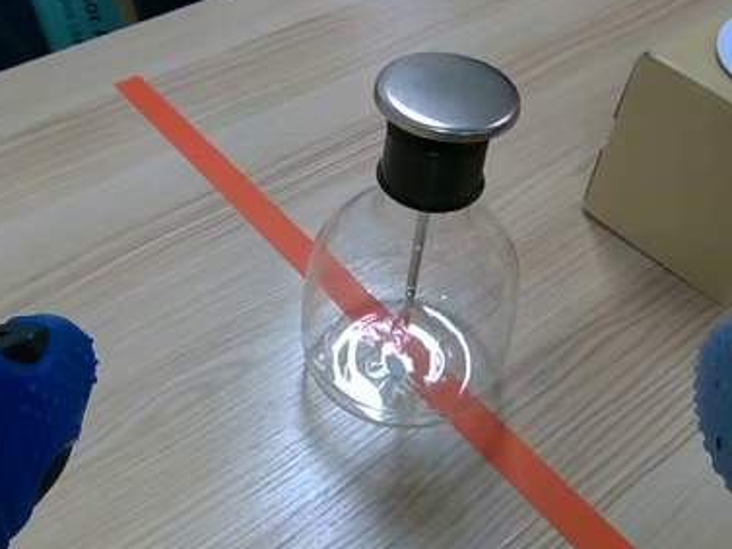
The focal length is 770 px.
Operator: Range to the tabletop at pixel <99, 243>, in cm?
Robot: 42.0 centimetres
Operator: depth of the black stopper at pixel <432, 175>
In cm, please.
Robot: 26.8 centimetres
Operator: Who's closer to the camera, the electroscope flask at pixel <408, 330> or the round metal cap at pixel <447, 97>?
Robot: the round metal cap
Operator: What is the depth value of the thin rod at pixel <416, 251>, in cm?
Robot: 28.8 centimetres
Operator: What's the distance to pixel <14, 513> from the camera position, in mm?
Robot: 92 millimetres
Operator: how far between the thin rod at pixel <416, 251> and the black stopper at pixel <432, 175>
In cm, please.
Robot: 3.3 centimetres
